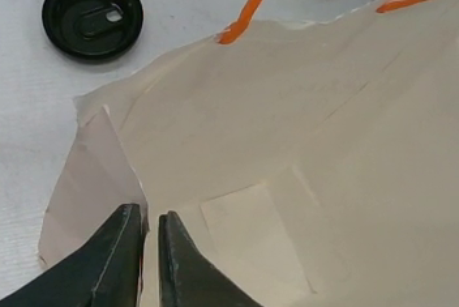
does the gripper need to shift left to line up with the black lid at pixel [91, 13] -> Yes
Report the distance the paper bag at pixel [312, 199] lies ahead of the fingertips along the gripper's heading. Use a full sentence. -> In the pointing direction, the distance still to close between the jaws and the paper bag at pixel [312, 199] is 15 cm.
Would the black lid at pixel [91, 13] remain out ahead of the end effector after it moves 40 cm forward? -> No
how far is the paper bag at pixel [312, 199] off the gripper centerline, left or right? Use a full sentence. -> The lateral shift required before the jaws line up with the paper bag at pixel [312, 199] is 12 cm right.
